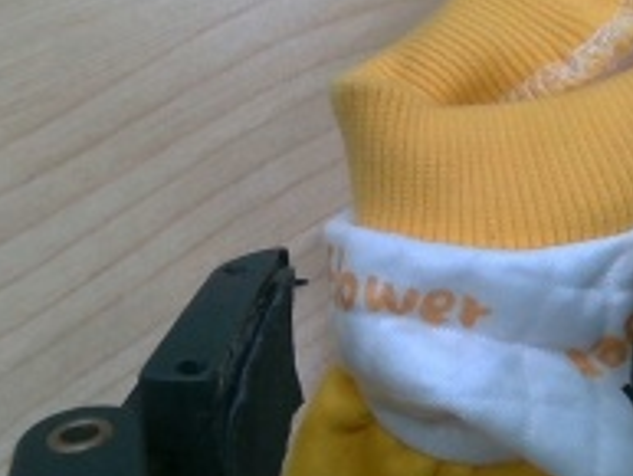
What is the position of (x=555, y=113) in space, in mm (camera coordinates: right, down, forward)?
(37, -19, 108)

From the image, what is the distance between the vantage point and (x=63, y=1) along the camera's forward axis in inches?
7.30

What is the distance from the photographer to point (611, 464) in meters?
0.084

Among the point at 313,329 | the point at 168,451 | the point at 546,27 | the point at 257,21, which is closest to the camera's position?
the point at 168,451

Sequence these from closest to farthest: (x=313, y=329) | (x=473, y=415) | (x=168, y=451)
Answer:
(x=168, y=451) → (x=473, y=415) → (x=313, y=329)

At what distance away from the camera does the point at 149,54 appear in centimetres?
17.7

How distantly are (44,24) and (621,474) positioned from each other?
6.43 inches

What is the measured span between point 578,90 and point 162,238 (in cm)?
8.7

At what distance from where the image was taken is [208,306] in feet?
0.278

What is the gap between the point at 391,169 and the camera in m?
0.107

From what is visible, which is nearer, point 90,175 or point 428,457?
point 428,457

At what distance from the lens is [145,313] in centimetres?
14.3

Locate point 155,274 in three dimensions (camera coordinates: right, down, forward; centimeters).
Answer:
(-3.2, 0.7, 14.7)

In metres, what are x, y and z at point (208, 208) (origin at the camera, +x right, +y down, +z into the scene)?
(-0.022, -0.006, 0.155)

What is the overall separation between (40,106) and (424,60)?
0.308ft

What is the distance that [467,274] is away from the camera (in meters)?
0.100

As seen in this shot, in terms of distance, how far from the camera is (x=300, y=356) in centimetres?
13.8

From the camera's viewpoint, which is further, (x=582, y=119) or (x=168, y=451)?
(x=582, y=119)

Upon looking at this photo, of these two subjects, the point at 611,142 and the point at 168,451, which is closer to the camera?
the point at 168,451

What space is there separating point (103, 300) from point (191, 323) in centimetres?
6.9

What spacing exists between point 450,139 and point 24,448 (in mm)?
71

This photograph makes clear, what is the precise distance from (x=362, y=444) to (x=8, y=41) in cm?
13.3

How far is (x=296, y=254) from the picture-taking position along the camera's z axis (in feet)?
0.490
